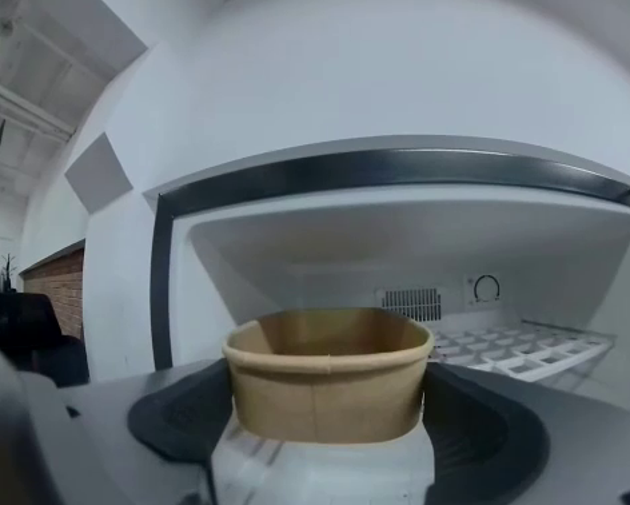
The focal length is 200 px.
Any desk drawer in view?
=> Nope
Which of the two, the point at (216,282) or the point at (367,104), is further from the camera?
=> point at (367,104)
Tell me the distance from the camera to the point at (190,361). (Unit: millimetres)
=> 108
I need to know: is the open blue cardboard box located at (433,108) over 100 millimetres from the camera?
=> No open blue cardboard box in this image
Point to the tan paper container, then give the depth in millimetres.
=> (329,376), 58 millimetres
